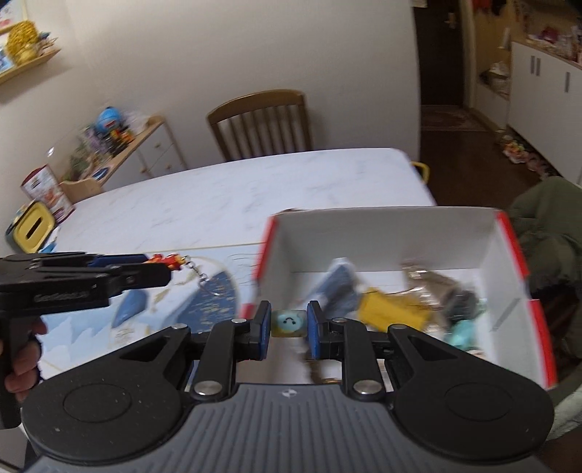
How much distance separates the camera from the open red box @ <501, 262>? 24.0 cm
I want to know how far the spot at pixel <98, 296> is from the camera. 12.9 cm
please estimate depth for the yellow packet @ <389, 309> 26.2 cm
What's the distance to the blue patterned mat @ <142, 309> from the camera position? 40.5 cm
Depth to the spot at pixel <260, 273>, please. 26.8 cm
